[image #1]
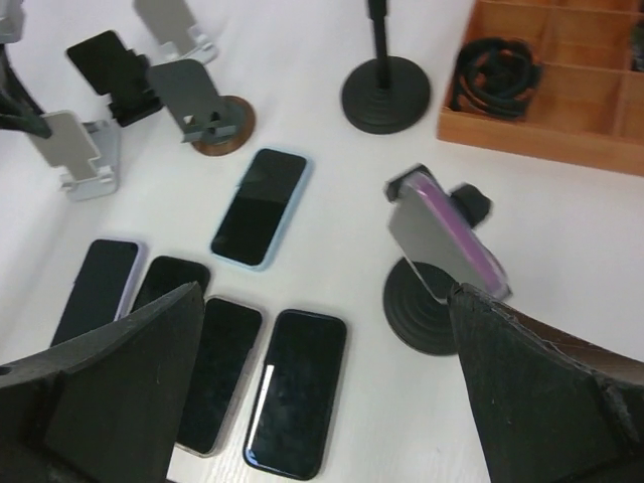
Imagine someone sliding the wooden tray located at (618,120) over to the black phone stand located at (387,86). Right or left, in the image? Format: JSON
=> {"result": "left"}
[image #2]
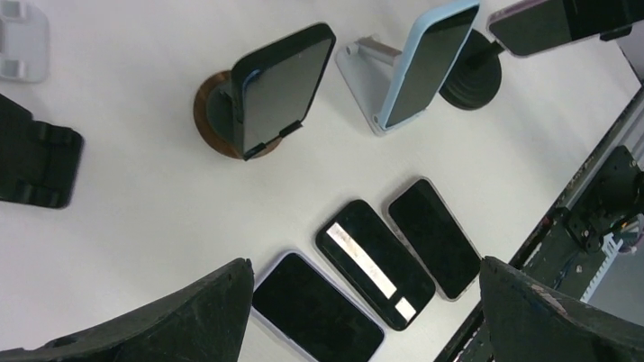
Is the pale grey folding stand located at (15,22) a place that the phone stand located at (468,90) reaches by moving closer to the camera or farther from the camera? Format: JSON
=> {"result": "closer"}
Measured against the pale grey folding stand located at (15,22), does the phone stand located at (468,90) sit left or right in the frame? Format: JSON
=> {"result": "right"}
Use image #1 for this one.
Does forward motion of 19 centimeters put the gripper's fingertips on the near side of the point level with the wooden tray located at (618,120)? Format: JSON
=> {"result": true}
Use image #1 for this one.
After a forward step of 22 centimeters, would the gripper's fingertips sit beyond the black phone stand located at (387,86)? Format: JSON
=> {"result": false}
